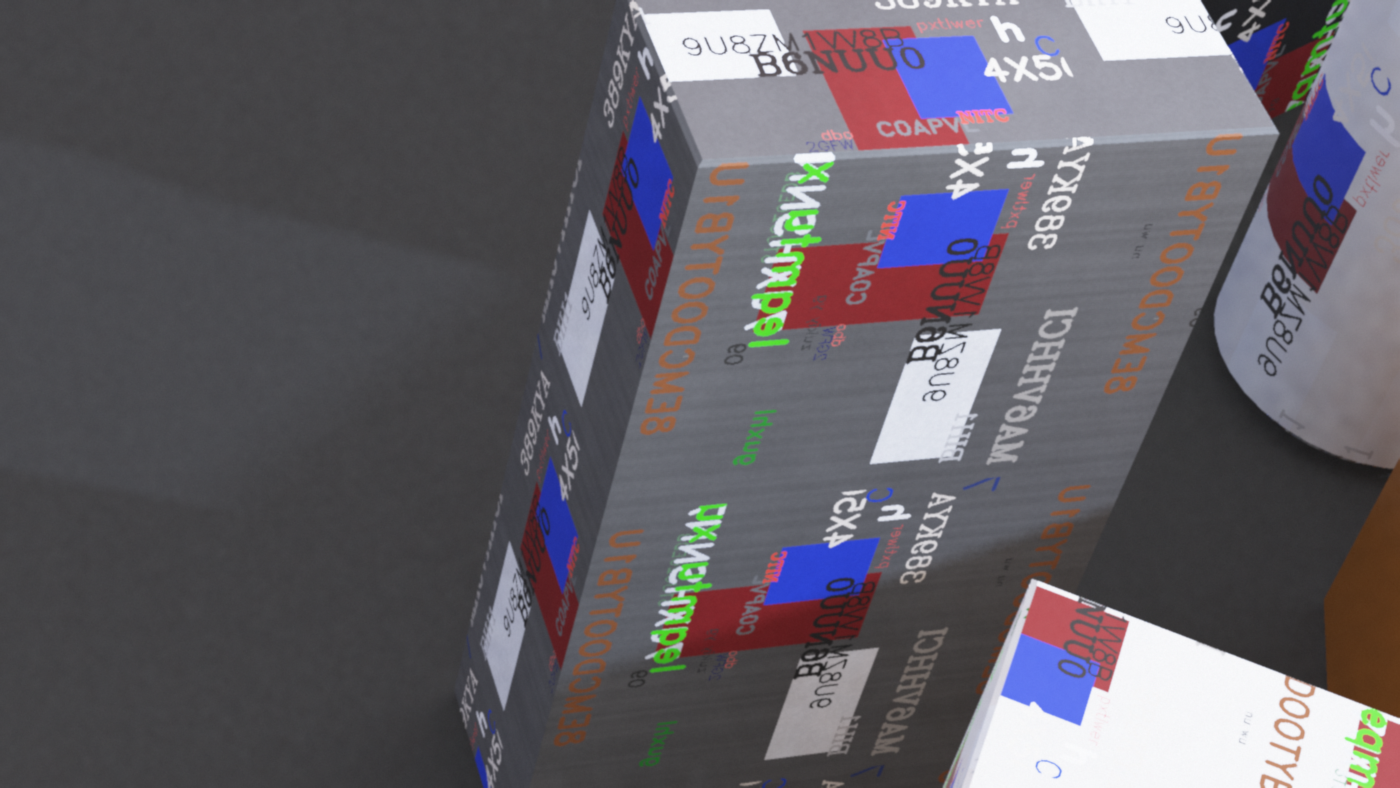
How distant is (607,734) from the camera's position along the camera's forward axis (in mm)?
538

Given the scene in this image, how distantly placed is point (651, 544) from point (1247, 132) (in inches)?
4.48

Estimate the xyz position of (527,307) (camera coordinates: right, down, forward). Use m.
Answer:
(-0.036, -0.018, 0.659)

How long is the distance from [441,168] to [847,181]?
0.24m

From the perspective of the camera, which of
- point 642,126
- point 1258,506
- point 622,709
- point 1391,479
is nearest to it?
point 642,126

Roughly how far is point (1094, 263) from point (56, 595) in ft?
0.70

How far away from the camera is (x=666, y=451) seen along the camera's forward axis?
1.590ft

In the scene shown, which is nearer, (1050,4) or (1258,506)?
(1050,4)

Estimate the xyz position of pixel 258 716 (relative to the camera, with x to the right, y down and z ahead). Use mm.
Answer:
(-80, 59, 572)

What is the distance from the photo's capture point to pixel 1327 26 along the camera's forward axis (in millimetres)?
738

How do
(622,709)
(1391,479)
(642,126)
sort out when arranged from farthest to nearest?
(1391,479) > (622,709) > (642,126)

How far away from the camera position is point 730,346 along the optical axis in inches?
18.53

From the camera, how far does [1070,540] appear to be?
53.5 centimetres

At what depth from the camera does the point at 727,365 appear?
1.554ft

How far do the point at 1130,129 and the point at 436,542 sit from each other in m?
0.20

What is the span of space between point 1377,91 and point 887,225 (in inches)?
7.57

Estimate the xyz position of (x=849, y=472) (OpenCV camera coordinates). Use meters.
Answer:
(0.024, 0.013, 0.502)

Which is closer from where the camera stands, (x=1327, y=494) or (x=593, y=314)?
(x=593, y=314)

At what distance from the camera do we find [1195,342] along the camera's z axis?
693 mm

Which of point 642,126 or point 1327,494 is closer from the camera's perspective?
point 642,126

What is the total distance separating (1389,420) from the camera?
0.66m

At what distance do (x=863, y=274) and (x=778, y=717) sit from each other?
11.1 cm

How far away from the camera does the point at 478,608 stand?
564mm
